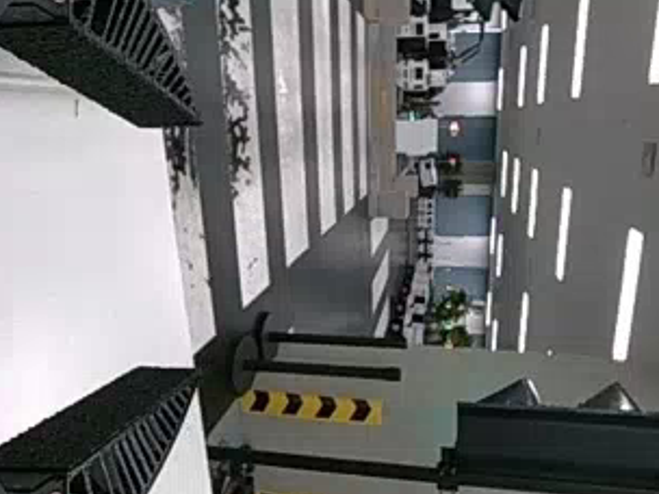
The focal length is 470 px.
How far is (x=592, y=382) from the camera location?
8.531 ft

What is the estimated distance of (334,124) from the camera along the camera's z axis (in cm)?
454.8

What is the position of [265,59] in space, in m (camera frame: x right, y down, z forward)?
(-0.379, -1.132, 2.868)

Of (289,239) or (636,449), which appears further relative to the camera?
(289,239)

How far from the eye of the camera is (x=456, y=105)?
11466 mm

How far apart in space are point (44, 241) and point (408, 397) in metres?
2.40

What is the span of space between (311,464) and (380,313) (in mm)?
6584

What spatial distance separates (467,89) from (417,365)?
10.03 m

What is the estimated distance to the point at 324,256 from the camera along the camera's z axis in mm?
4332

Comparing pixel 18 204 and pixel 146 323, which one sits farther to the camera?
pixel 146 323

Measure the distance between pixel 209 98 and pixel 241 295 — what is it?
3.482 feet

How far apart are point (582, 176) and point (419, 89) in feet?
14.62

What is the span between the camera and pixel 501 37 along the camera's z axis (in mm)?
10869

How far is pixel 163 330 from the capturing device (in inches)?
24.76

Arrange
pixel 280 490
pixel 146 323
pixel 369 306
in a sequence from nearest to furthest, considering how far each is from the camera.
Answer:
1. pixel 146 323
2. pixel 280 490
3. pixel 369 306

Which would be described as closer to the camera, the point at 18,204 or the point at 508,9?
the point at 18,204

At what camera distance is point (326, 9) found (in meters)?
4.12

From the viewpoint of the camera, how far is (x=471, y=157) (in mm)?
11535

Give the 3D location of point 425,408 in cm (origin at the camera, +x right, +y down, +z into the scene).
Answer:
(51.7, 86.2, 246.7)

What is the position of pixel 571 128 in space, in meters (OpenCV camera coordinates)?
(3.133, -1.535, 5.826)

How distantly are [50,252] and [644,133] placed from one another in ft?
14.27

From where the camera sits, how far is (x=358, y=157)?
18.763 ft

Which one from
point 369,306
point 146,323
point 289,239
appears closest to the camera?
point 146,323
